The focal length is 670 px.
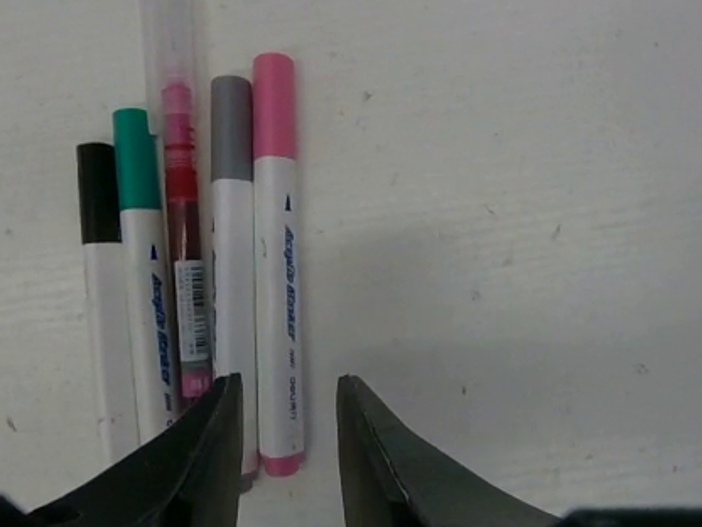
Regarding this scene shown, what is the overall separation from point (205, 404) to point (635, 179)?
0.14 metres

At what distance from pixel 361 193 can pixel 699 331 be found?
0.10 meters

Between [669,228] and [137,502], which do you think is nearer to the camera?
[137,502]

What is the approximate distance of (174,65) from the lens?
0.650ft

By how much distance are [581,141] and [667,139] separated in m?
0.02

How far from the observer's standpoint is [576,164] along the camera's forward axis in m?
0.20

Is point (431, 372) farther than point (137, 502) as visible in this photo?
Yes

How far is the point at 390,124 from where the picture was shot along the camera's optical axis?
0.650 ft

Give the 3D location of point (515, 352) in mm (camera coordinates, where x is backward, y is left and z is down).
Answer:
(-196, -47, 26)

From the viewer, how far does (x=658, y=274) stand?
195 mm

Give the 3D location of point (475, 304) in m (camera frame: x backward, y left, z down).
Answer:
(-0.197, -0.036, 0.012)

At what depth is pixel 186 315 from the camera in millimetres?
193

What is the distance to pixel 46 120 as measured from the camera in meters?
0.20

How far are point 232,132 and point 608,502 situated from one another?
0.499 ft

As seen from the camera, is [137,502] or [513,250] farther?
[513,250]

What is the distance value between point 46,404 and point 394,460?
0.490 ft

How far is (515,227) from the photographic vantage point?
0.645ft

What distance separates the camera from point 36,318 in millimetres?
201

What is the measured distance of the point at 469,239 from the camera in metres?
0.20

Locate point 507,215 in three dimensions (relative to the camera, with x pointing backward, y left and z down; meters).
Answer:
(-0.197, -0.045, -0.014)

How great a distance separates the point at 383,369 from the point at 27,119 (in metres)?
0.14
